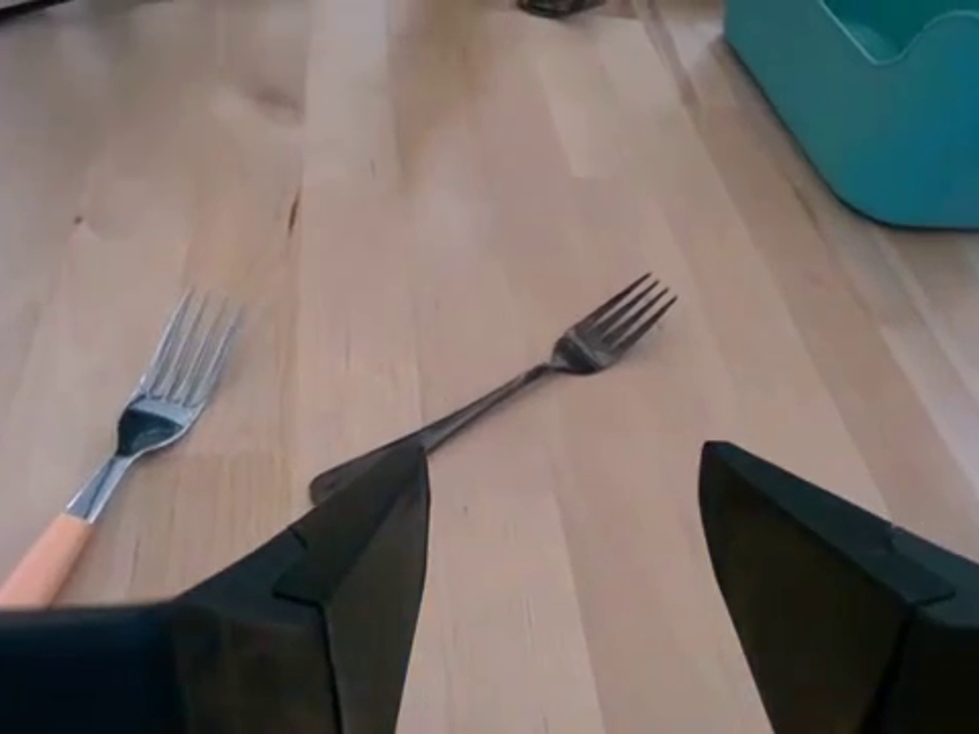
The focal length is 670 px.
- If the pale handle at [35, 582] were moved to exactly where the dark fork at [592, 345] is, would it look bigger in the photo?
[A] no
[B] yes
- [A] no
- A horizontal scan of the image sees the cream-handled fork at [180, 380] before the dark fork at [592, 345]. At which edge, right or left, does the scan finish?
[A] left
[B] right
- [B] right
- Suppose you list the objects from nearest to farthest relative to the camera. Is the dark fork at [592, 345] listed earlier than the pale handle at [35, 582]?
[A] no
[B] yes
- [A] no
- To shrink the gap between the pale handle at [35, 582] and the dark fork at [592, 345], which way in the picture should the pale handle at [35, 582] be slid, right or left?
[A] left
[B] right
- [B] right
